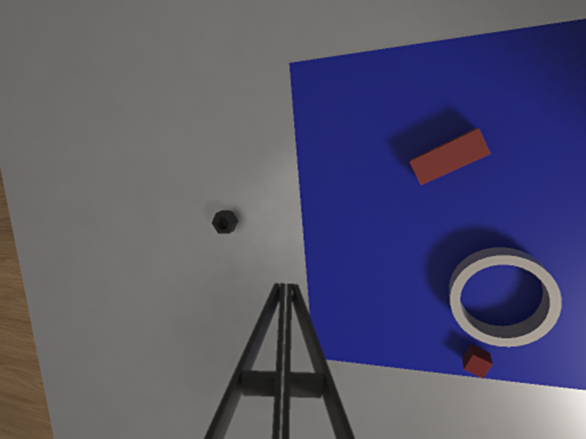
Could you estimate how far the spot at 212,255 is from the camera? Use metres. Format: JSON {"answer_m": 0.491}
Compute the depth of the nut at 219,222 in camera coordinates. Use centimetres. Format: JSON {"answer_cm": 46.9}
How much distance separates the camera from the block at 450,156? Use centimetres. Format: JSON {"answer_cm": 35.2}
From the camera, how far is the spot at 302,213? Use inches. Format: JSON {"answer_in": 17.2}
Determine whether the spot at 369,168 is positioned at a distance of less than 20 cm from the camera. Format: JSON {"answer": false}
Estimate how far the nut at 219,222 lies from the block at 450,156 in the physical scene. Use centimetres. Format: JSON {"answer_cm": 26.8}
